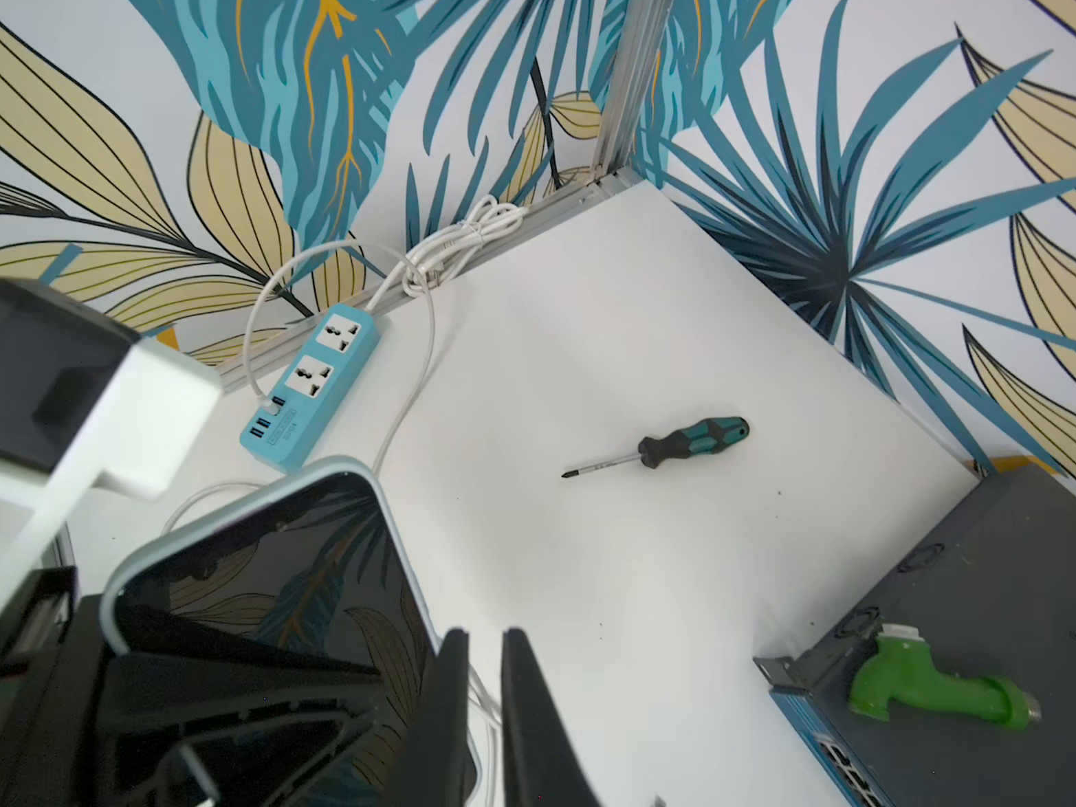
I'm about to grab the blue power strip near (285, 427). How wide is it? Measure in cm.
5.6 centimetres

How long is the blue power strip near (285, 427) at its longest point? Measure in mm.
159 millimetres

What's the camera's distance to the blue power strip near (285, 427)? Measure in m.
0.407 metres

